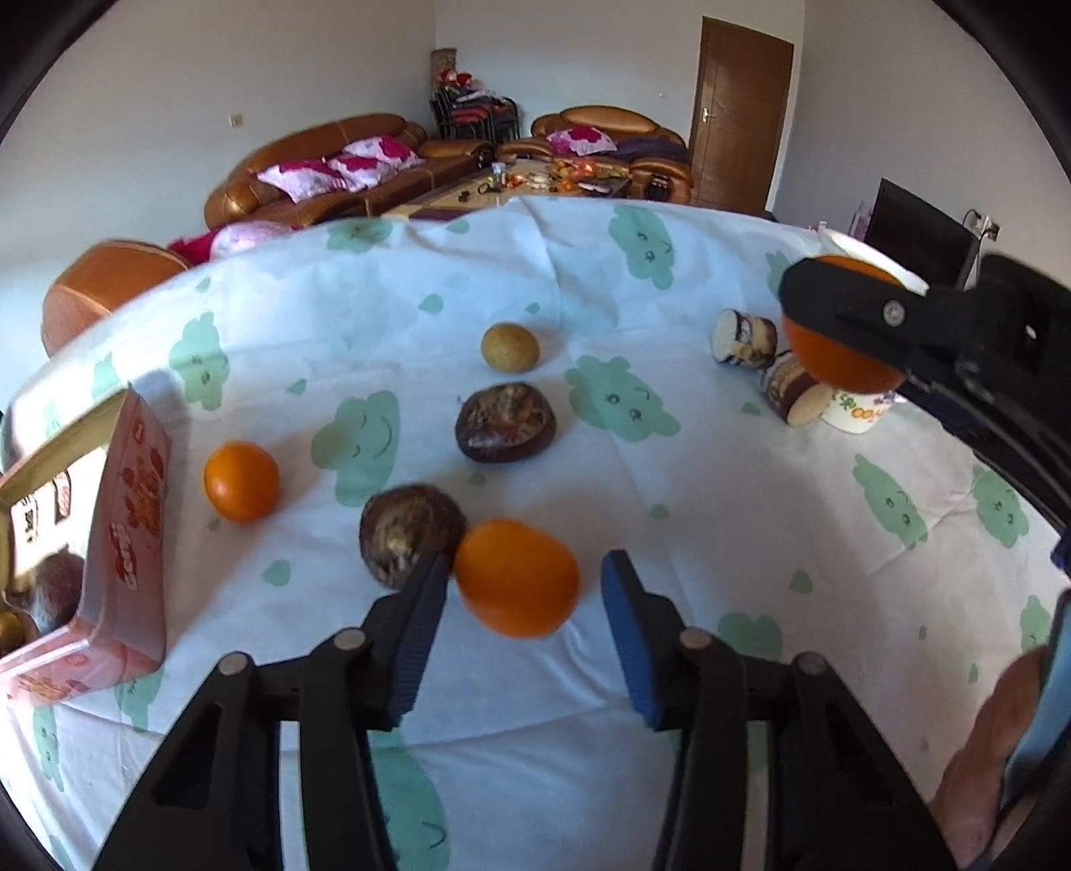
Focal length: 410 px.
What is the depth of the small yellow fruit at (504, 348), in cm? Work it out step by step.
Actual size ≈ 2.9 cm
Opposite edges: (480, 348), (539, 348)
Apparent size = 539 - 480 = 59 px
Depth = focal length * actual size / apparent size = 410 * 2.9 / 59 = 20.2 cm
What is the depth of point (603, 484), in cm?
16.6
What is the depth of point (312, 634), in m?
0.122
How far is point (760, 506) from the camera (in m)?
0.158
